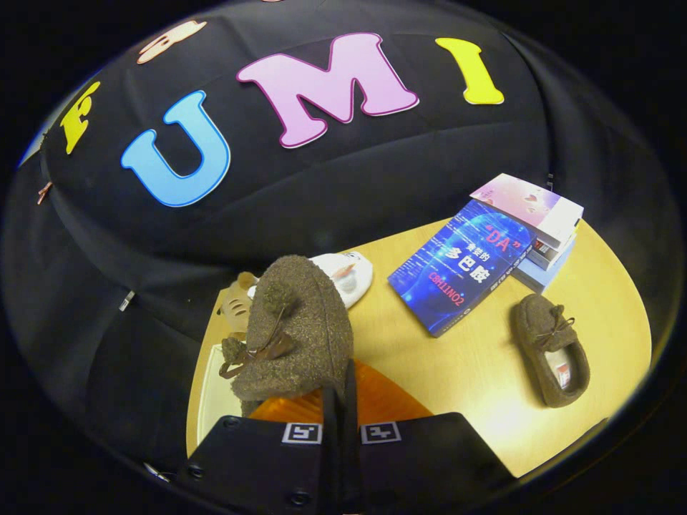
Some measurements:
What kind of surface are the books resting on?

A light wooden tabletop

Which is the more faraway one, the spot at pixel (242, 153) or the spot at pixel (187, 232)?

the spot at pixel (187, 232)

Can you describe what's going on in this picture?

A gripper is holding a fuzzy brown shoe above a light wooden table, where a similar brown shoe sits off to the right. Several books are stacked on the table, with a blue one leaning against the pile. Behind it all is a black cloth backdrop decorated with colorful cut-out letters.

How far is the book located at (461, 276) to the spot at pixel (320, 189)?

42.0 centimeters

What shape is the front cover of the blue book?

Rectangular

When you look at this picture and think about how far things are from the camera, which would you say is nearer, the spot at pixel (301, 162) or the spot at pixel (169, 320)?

the spot at pixel (301, 162)

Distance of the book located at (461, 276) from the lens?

37.9 centimeters

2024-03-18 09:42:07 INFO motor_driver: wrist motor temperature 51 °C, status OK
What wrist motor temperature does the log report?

The log reports a wrist motor temperature of 51 °C.

